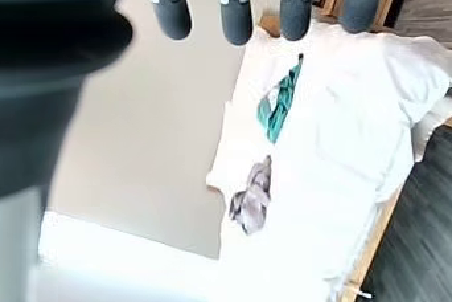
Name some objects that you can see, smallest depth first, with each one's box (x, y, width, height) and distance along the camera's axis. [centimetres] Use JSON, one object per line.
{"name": "gray cloth", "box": [229, 156, 42, 78], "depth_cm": 103.0}
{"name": "teal cloth", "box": [258, 54, 45, 89], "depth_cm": 112.4}

